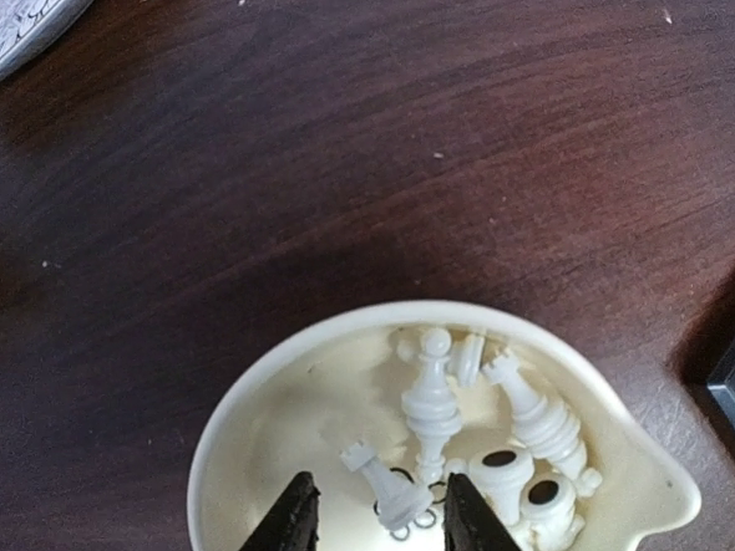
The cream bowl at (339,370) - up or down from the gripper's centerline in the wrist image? Up.
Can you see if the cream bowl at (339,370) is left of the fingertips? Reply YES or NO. YES.
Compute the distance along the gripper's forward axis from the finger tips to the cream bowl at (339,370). ~0.035 meters.
